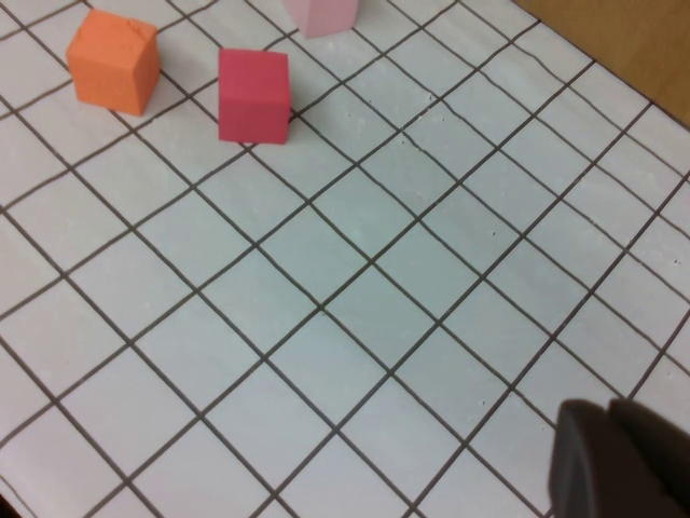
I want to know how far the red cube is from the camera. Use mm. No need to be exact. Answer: 346 millimeters.
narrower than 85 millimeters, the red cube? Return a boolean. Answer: True
